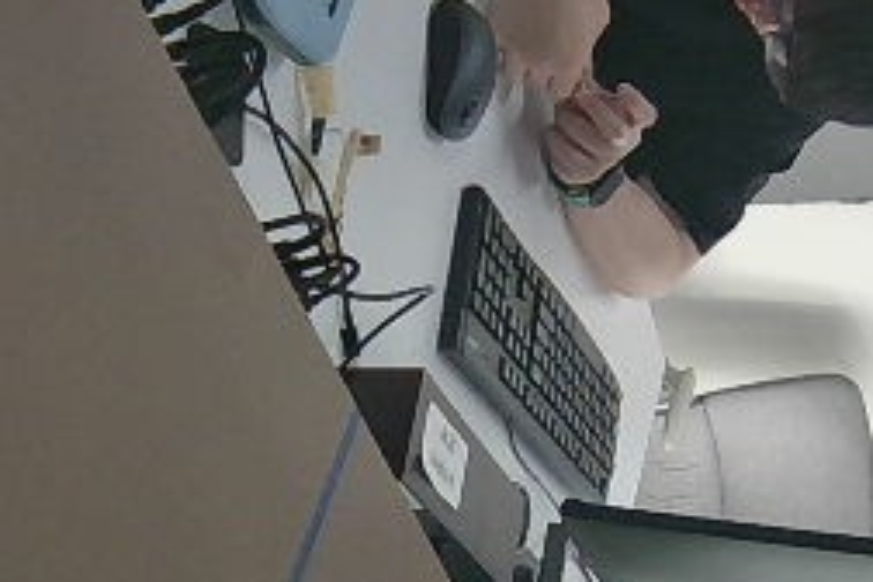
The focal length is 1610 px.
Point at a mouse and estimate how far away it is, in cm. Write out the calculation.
Position in the image: (462, 46)
Endpoints: (462, 1), (462, 136)
Span in the image = 136 - 1 = 135 px
Physical span ≈ 9.9 cm
Distance from the camera = focal length × physical span / span in the image = 1610 × 9.9 / 135 = 118.1 cm
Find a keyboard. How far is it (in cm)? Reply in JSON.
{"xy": [517, 341], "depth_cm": 136.6}
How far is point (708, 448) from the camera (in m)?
2.634
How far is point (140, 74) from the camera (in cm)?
67.3
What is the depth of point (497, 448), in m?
1.374
